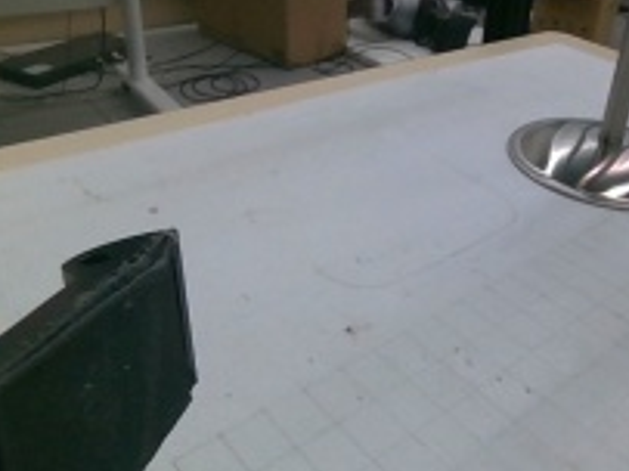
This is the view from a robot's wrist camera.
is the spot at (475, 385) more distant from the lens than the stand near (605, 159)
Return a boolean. False
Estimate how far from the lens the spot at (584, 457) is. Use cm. 26.2 centimetres.
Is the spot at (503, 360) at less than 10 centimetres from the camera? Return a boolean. False
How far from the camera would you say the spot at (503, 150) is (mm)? 510 millimetres.
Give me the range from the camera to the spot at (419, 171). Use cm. 47.5 centimetres.
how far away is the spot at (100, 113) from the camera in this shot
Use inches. 83.1 inches.
